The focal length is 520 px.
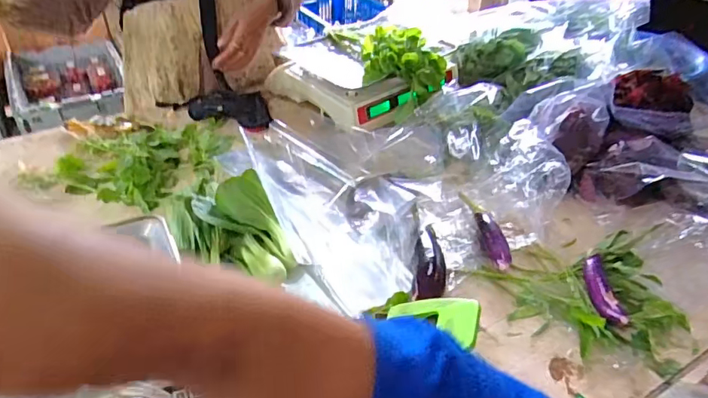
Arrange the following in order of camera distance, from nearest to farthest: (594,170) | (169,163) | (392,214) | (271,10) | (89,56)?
(392,214) < (594,170) < (169,163) < (271,10) < (89,56)

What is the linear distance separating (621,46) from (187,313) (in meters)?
1.10

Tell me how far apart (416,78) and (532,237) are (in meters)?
0.39

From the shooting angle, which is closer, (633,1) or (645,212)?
(645,212)

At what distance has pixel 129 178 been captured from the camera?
915 mm

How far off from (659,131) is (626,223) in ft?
0.64

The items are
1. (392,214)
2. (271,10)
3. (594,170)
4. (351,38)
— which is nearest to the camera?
(392,214)

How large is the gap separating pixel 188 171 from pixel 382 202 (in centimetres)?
38.6

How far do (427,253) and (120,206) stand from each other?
20.64 inches

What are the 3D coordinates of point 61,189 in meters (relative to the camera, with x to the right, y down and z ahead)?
(-0.519, -0.017, 0.921)

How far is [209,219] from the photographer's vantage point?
765 millimetres

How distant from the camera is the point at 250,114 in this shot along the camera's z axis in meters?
1.10

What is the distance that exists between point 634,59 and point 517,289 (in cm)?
55.0

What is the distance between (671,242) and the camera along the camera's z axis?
2.648 feet

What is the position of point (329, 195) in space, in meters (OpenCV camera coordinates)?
(-0.042, -0.006, 0.886)

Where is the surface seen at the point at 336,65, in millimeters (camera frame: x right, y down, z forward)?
(-37, -281, 1098)

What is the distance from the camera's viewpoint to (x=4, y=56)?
2412 mm

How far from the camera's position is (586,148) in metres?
0.90

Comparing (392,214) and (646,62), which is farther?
(646,62)

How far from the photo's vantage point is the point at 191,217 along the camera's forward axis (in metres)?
0.77

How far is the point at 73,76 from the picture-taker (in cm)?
256.5

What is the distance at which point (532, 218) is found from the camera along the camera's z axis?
870 millimetres

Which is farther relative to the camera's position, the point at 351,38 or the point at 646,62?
the point at 351,38
